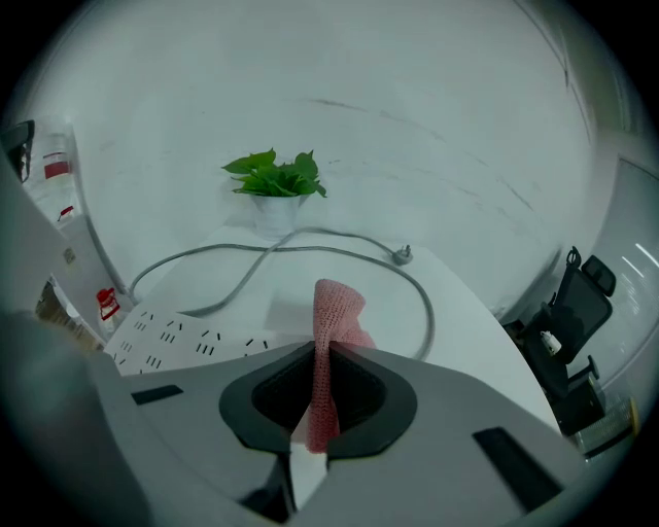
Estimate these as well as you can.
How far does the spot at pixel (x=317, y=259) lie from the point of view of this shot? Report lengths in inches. Looks like 11.9 inches.
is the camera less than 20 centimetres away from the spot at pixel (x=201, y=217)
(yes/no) No.
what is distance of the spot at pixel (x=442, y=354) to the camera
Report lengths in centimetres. 16.0 centimetres.
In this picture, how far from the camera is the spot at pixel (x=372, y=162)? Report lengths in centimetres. Somewhere near 33.4 centimetres.
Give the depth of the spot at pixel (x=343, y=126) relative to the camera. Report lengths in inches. Its depth is about 11.2 inches.
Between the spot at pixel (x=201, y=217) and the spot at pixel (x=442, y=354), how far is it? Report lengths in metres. ~0.605 metres
